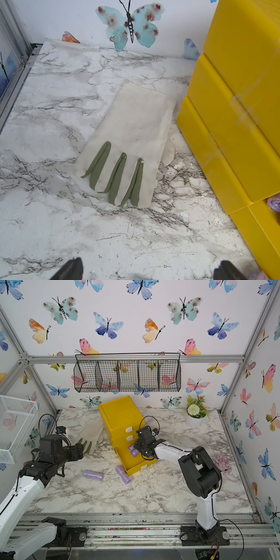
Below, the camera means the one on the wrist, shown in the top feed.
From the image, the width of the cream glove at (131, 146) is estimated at one hundred thirty-nine millimetres.
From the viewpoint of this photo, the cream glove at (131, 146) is three hundred forty-nine millimetres away.
